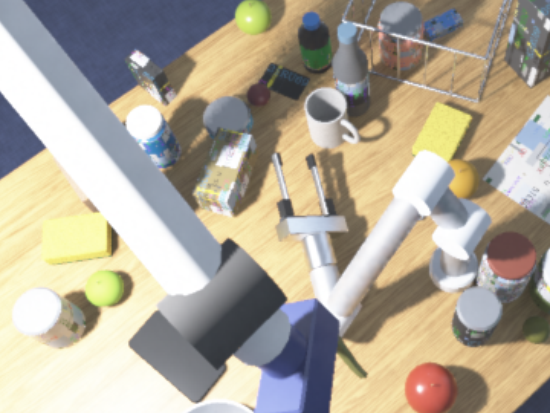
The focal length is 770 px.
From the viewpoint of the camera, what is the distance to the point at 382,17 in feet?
4.324

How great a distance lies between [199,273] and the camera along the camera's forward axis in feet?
2.303

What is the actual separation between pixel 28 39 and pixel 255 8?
31.33 inches

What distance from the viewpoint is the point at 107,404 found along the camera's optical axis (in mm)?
1254

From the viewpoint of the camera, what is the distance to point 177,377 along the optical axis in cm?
124.4

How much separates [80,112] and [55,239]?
0.690 meters

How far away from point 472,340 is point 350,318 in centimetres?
18.8

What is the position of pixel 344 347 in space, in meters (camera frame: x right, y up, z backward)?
(0.082, -0.165, -0.904)

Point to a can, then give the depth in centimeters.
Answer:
(48, 318), 120.3 centimeters

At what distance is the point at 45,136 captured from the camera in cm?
69.5

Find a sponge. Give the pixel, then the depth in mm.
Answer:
[442,132], 1316 mm

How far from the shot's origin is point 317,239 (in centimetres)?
120.9

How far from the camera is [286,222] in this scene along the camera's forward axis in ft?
3.928

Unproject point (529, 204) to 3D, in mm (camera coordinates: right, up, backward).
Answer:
(433, 3, -1271)

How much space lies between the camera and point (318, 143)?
1.357 meters

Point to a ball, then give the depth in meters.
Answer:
(537,329), 1.152 meters
